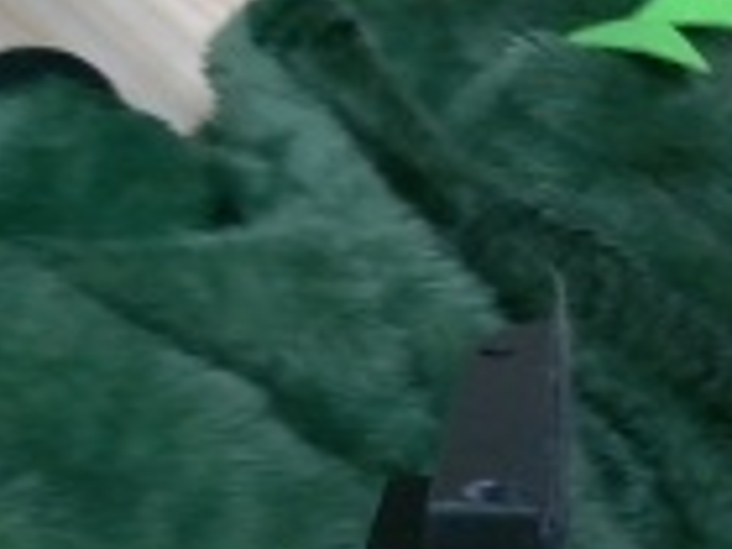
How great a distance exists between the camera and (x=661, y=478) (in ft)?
0.508

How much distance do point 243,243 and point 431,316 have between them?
3.0 centimetres

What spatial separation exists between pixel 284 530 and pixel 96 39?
0.470 feet

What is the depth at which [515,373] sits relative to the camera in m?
0.088

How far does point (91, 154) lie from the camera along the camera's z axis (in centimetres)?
18.6

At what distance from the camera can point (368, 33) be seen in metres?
0.191

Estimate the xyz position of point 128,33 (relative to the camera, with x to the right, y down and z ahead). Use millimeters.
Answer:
(-48, -50, 250)

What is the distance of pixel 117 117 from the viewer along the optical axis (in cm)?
19.0

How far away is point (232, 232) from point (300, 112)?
2.5cm

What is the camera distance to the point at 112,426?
0.159 meters

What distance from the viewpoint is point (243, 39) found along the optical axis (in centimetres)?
20.1

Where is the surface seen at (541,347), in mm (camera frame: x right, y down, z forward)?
(15, 6, 92)

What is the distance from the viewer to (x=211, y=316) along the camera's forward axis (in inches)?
6.42

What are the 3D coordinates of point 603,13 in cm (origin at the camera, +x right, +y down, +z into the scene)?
(3.9, -4.3, 18.5)

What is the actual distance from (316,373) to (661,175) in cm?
6.0

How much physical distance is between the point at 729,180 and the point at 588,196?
2.2 centimetres

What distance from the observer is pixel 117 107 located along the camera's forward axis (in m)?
0.191

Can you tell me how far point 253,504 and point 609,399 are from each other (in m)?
0.051
